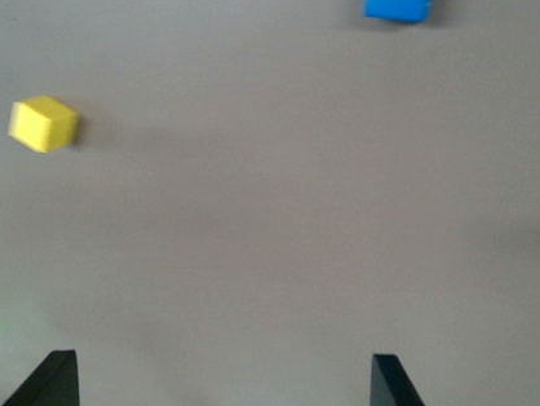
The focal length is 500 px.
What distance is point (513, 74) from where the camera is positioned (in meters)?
0.445

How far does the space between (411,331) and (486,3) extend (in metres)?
0.350

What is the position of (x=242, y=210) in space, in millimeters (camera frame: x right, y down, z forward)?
(-33, 8, 596)

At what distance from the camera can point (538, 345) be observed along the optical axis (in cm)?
52.4

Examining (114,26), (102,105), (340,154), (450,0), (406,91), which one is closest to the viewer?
(450,0)

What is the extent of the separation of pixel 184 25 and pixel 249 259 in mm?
283

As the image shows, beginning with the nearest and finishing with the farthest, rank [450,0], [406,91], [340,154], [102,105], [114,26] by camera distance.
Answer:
[450,0], [406,91], [340,154], [114,26], [102,105]

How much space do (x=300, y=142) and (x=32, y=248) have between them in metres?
0.466

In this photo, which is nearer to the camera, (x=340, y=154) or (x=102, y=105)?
(x=340, y=154)

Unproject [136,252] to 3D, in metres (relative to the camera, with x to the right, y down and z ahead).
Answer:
(-0.182, 0.067, 0.679)

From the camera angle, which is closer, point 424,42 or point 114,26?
point 424,42

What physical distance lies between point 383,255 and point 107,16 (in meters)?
0.416

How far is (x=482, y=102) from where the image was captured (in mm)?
462

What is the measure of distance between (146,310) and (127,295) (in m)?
0.036

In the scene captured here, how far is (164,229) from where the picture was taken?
2.127 ft

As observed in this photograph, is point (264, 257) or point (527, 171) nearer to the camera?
point (527, 171)

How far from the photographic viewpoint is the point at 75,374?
156 millimetres

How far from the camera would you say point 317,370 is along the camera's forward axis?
63.7 centimetres

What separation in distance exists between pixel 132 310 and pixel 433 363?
1.347 feet

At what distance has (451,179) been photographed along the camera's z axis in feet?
1.629

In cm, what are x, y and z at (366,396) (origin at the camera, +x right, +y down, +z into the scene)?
(11.8, 23.7, 62.3)

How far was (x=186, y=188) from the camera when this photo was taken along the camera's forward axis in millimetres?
613

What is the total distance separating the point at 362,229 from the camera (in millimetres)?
549
